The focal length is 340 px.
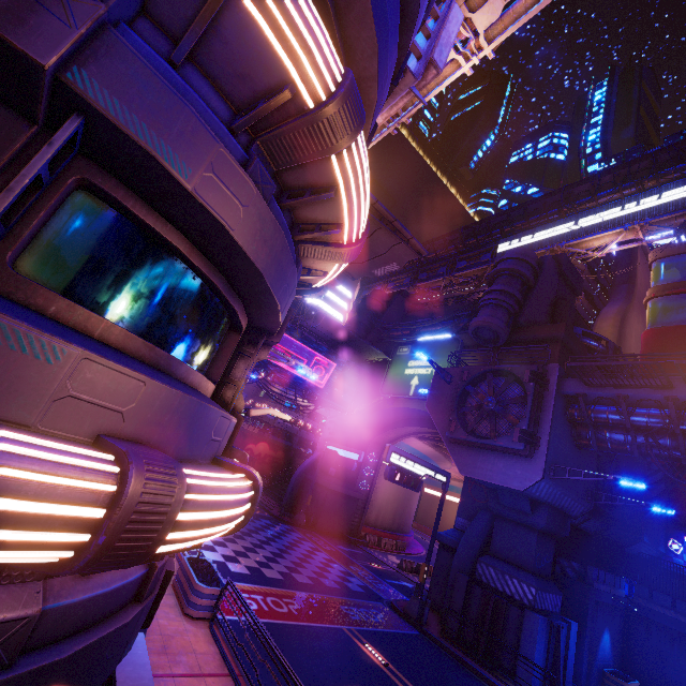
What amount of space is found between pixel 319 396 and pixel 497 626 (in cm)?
2104

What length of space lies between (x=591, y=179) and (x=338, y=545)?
49.5 metres

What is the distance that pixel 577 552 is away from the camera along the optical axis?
21750mm

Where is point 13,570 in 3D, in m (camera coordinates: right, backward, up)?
(-2.60, -2.71, -1.80)

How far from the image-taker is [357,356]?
109 ft

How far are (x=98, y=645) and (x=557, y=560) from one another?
2363 cm

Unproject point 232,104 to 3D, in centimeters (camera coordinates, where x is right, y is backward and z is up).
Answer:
(-126, -391, 272)

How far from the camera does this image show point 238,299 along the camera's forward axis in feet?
16.2

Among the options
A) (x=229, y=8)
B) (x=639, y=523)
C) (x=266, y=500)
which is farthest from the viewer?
(x=266, y=500)

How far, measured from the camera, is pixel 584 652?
16.5 m

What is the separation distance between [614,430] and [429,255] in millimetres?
51183

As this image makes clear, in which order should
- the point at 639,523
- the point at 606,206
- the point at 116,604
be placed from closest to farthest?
the point at 116,604 → the point at 639,523 → the point at 606,206

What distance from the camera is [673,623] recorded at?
61.8ft

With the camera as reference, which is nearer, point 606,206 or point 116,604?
point 116,604

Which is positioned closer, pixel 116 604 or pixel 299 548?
pixel 116 604

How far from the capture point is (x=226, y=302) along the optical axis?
189 inches

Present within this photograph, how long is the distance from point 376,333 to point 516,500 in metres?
21.0

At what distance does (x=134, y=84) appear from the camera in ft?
9.36

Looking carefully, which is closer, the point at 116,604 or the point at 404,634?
the point at 116,604

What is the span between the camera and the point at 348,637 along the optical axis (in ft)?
42.4

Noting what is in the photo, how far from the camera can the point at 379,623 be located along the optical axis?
15.4 meters

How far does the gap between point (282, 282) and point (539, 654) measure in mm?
18567

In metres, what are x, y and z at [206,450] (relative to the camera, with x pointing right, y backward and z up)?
(-1.69, -4.24, -1.33)
